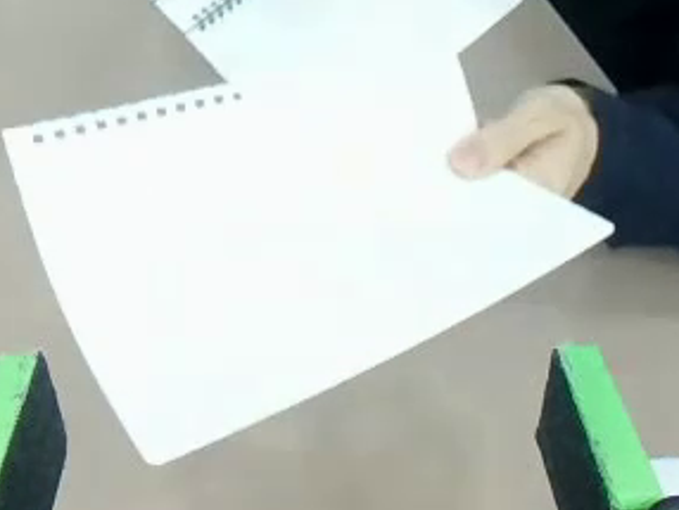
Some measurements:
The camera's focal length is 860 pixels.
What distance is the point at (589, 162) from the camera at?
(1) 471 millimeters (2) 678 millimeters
1
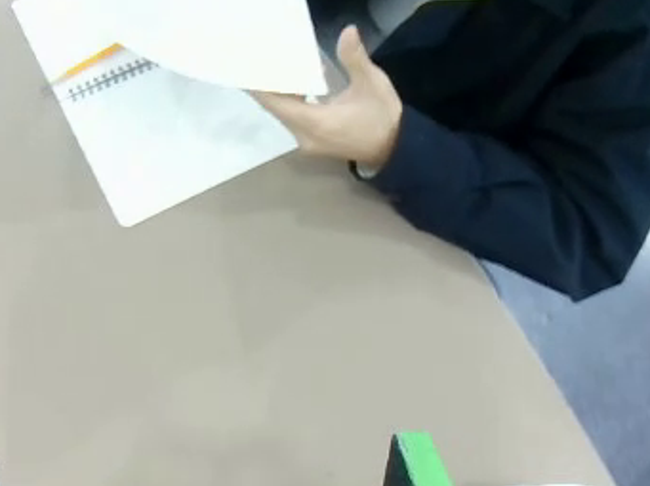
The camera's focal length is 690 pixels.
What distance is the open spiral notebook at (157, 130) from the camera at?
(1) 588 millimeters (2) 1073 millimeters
1
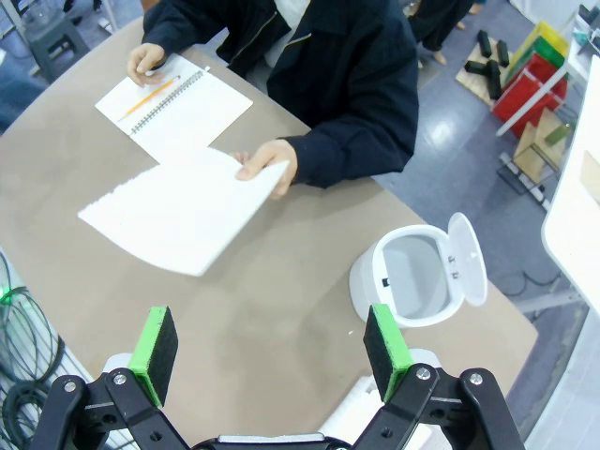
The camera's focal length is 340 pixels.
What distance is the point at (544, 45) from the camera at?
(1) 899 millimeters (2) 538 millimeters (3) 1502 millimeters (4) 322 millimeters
3
